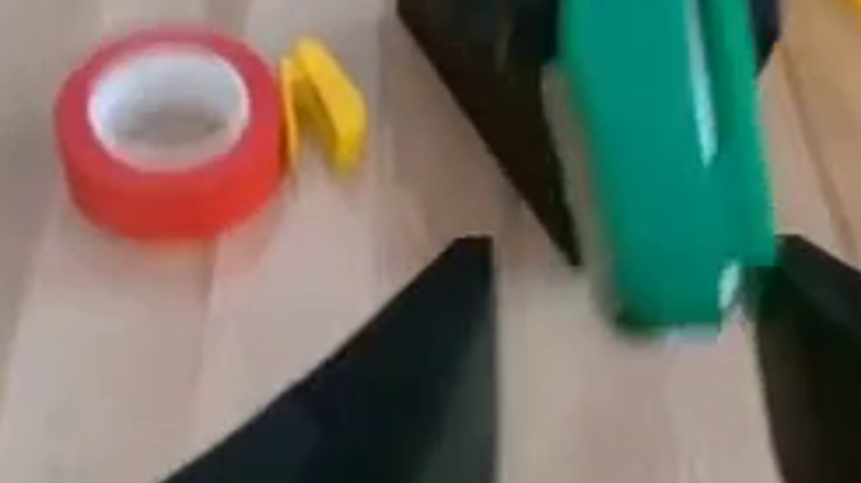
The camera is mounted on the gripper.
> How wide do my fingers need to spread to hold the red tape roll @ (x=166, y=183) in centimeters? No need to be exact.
Around 6 centimeters.
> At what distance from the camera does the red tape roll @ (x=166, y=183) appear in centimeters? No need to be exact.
Around 30 centimeters.
